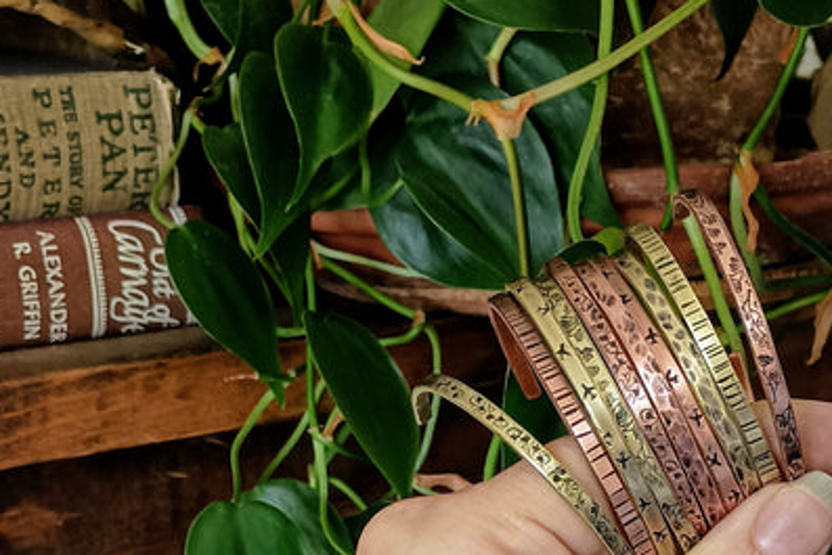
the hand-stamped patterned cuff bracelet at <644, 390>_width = 0.058 m
